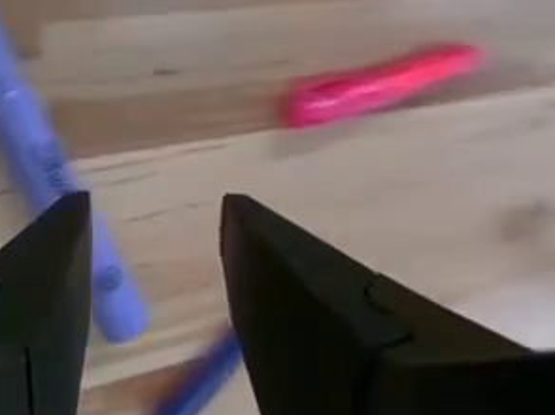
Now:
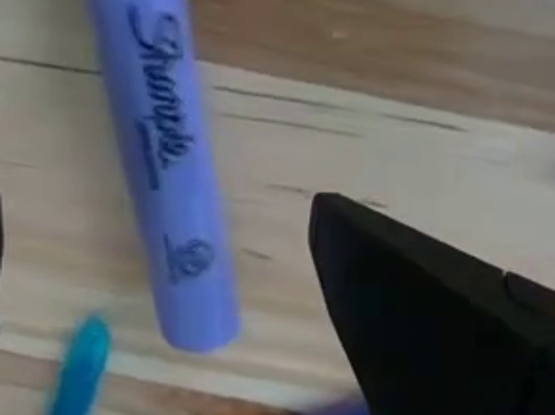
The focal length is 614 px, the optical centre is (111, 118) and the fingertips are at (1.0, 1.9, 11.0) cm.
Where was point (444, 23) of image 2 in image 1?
[185, 94]
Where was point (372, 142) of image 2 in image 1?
[183, 170]
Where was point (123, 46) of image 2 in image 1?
[32, 169]
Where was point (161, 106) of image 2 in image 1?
[63, 195]
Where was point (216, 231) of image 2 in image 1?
[117, 257]
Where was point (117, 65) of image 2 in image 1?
[30, 181]
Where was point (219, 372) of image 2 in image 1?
[143, 355]
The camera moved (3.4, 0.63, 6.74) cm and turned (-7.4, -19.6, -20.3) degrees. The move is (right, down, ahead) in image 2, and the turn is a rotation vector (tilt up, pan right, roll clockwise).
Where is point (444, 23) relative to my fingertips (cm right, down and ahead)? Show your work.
In image 1: (185, 94)
Lens distortion: small
Corrected for the turn = (185, 94) rotated by (7.4, 19.6, 20.3) degrees = (434, 79)
Shift in y = 79 - 23 = 56 px
Pixels from centre = 79 - 118 = -39 px
Depth = (focal length * move down - pixels from centre * move ahead) / shift = (614 * 0.63 - (-39) * 6.74) / 56 = (386.82 - (-262.86)) / 56 = 649.68 / 56 = 11.6 cm
Right of the camera = (x - centre x) * depth / focal length = (444 - 111) * 11.6 / 614 = 6.3 cm
Down from the camera = (y - centre y) * depth / focal length = (23 - 118) * 11.6 / 614 = -1.8 cm
From the fingertips = (right, down, depth) - fingertips = (6.3, -1.8, 11.6) - (1.0, 1.9, 11.0) = (5.3, -3.7, 0.6) cm
Between the fingers? no
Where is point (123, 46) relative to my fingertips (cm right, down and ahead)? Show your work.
In image 1: (32, 169)
Lens distortion: small
Corrected for the turn = (32, 169) rotated by (7.4, 19.6, 20.3) degrees = (241, 97)
Shift in x = 241 - 123 = 118 px
Pixels from centre = 241 - 111 = 130 px
Depth = (focal length * move right - pixels from centre * move ahead) / shift = (614 * 3.4 - 130 * 6.74) / 118 = (2087.6 - 876.2) / 118 = 1211.4 / 118 = 10.3 cm
Right of the camera = (x - centre x) * depth / focal length = (123 - 111) * 10.3 / 614 = 0.2 cm
Down from the camera = (y - centre y) * depth / focal length = (46 - 118) * 10.3 / 614 = -1.2 cm
From the fingertips = (right, down, depth) - fingertips = (0.2, -1.2, 10.3) - (1.0, 1.9, 11.0) = (-0.8, -3.1, -0.7) cm
Between the fingers? no
